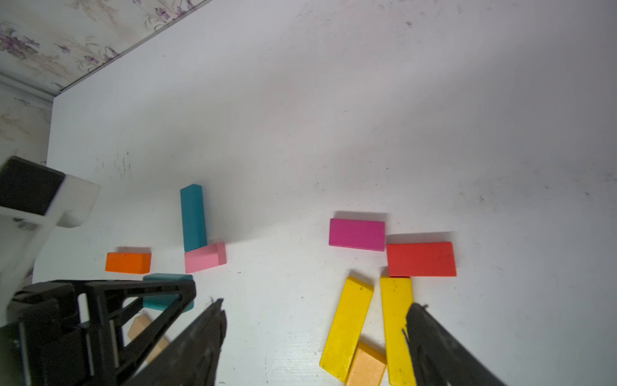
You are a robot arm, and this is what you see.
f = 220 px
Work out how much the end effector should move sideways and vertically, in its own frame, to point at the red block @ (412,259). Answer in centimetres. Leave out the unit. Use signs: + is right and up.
(10, -6)
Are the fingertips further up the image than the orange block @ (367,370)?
yes
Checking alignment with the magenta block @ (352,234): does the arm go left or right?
right
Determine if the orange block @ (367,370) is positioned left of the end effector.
no
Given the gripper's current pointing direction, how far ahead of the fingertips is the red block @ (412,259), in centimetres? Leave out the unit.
10
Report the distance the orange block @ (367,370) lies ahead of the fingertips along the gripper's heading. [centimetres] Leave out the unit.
6
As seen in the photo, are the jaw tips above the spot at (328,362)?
yes
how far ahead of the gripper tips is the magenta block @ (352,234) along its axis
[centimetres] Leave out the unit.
13
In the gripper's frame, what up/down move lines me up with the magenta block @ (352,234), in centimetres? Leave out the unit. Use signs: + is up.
-5
